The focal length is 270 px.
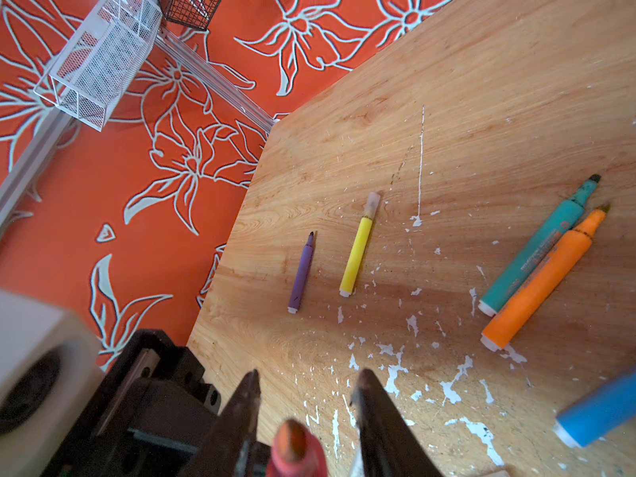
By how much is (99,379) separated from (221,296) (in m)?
0.52

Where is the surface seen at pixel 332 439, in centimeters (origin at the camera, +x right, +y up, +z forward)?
(1.4, -19.4, 28.2)

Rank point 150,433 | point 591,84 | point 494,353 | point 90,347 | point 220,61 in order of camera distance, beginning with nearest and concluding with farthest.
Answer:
point 90,347, point 150,433, point 494,353, point 591,84, point 220,61

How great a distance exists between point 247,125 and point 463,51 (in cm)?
64.4

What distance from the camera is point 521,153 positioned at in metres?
0.25

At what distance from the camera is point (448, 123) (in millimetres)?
329

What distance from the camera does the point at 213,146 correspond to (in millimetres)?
764

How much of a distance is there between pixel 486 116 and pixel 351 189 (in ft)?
0.62

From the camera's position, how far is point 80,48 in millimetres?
454

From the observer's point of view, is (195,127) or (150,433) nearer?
(150,433)

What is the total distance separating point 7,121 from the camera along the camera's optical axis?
0.50 metres

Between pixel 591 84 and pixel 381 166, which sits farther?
pixel 381 166

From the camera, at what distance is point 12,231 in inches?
19.75

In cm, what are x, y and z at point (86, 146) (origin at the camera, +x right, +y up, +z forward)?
(-52.2, 19.5, 57.7)

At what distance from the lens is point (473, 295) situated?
9.38 inches

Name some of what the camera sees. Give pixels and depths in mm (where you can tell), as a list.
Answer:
- clear cap (372, 204)
- yellow pen (357, 251): 342 mm

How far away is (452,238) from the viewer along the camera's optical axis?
0.889 feet

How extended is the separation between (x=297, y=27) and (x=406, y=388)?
652mm
